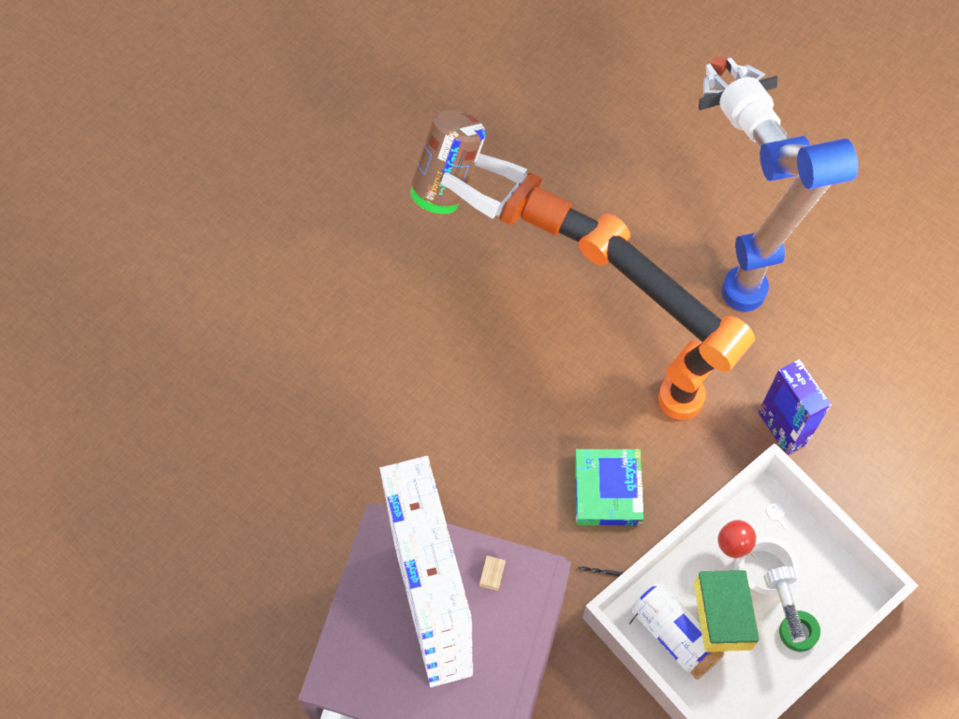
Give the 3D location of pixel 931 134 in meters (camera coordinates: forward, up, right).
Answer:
(2.457, 0.409, 0.821)

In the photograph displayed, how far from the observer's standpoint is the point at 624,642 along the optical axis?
6.533 feet

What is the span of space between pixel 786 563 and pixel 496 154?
884mm

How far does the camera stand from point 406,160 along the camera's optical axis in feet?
7.982

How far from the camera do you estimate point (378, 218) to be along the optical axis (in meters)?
2.382

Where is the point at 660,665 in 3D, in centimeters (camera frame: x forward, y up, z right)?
(204.9, -46.3, 27.5)

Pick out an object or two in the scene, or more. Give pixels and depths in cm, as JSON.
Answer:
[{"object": "box", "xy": [793, 407], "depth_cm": 208.3}, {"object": "bolt", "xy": [787, 600], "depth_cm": 200.7}]

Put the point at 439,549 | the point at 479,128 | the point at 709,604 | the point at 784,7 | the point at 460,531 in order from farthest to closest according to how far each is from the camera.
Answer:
the point at 784,7 > the point at 479,128 > the point at 709,604 > the point at 460,531 > the point at 439,549

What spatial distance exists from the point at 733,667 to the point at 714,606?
0.125 metres

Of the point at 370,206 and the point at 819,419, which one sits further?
the point at 370,206

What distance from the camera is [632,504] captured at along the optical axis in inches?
83.73

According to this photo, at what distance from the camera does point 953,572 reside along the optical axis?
2113mm

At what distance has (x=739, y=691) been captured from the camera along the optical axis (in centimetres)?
203.3

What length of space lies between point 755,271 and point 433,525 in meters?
0.931

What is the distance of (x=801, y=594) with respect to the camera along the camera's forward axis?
2095 mm

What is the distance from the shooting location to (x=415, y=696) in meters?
1.710

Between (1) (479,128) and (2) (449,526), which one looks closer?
(2) (449,526)

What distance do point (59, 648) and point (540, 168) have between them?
3.751 feet
